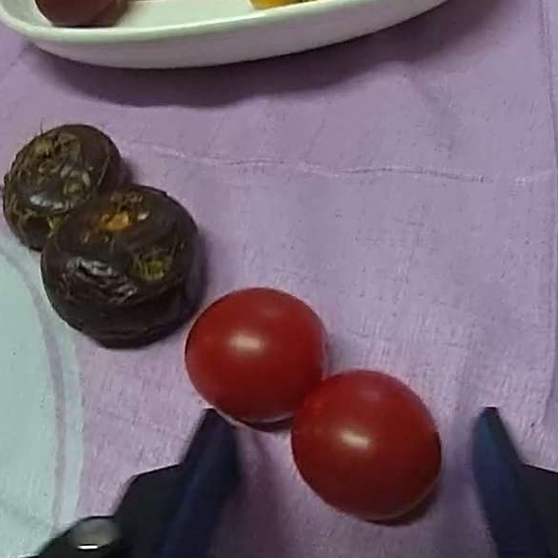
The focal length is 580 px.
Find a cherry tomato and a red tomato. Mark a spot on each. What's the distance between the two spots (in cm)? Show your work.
Cherry tomato: at (362, 434), depth ≈ 10.4 cm
Red tomato: at (257, 349), depth ≈ 11.5 cm
Offset in the image plane ≈ 2.5 cm
Depth offset = 11.5 - 10.4 = 1.1 cm
Total distance = √(offset in the image plane² + depth offset²) = √(2.5² + 1.1²) = 2.7 cm
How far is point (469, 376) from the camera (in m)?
0.132
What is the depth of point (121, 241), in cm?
13.4
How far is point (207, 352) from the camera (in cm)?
11.9
